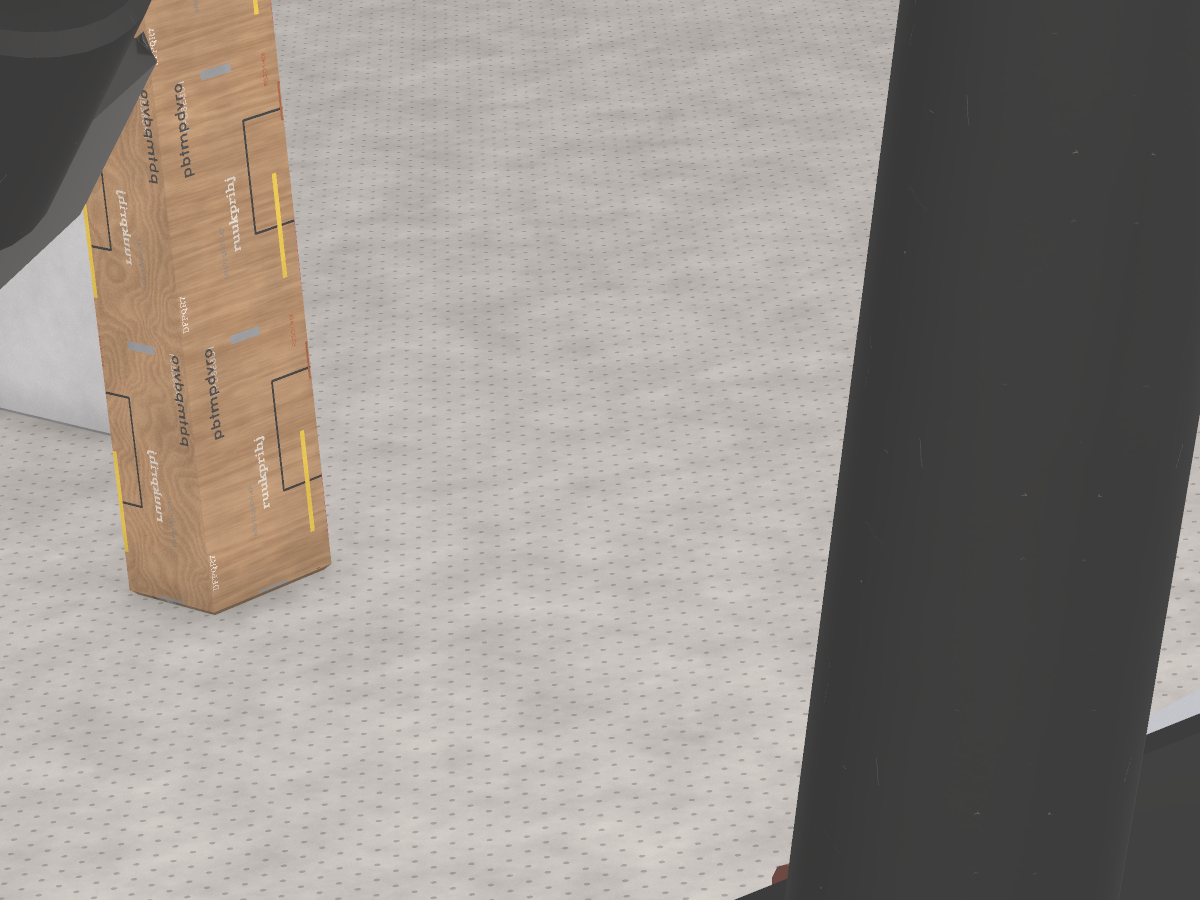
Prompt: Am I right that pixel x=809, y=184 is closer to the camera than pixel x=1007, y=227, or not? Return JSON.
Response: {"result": false}

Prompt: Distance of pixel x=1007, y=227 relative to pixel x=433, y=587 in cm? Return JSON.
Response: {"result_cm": 269}

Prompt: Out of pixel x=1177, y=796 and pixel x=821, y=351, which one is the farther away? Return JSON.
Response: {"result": "pixel x=821, y=351"}

